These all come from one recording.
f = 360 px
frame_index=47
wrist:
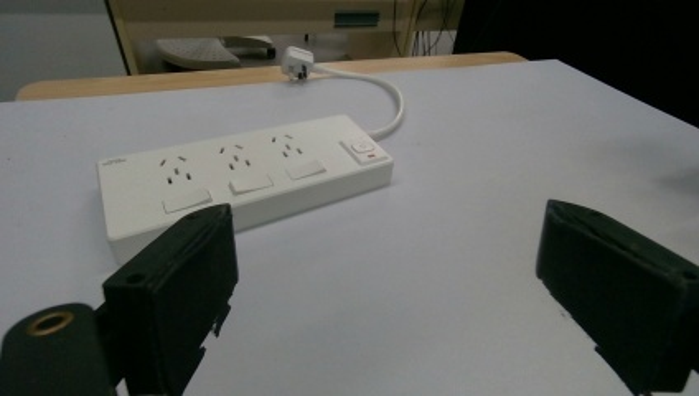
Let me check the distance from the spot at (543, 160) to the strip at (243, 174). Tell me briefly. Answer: Best guess: 12.2 in.
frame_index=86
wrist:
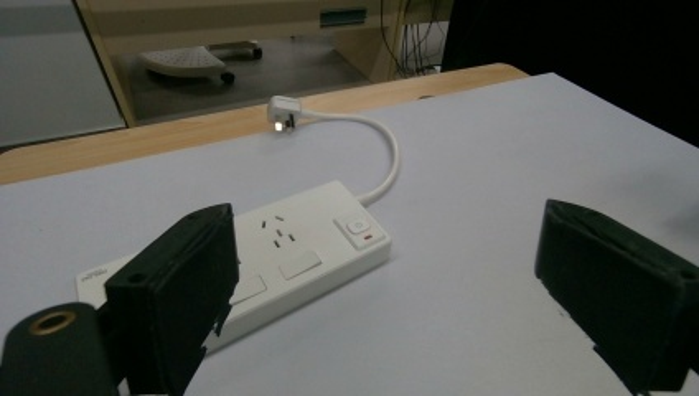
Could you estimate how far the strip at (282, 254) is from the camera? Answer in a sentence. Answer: I'd say 10.6 in.
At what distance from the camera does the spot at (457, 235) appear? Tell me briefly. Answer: 13.1 in.
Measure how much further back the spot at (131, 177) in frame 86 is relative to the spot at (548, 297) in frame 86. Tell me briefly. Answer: Just about 2.4 in.
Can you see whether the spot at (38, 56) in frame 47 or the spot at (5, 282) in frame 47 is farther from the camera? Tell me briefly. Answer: The spot at (38, 56) in frame 47.
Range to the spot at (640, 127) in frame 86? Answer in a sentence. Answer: That's 20.1 in.
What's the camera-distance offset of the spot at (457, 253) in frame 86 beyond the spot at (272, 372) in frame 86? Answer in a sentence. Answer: I'd say 3.3 in.
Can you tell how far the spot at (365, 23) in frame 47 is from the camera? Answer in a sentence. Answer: I'd estimate 61.2 in.
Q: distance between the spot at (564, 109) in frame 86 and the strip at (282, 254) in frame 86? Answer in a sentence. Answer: I get 19.2 in.
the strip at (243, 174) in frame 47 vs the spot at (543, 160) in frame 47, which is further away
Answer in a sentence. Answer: The spot at (543, 160) in frame 47 is further away.
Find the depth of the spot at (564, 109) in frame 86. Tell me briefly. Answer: Around 21.0 in.
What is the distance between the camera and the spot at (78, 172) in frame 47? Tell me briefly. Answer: 11.2 in from the camera.
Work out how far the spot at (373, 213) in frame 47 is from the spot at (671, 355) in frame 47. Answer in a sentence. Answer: They're about 9.2 in apart.
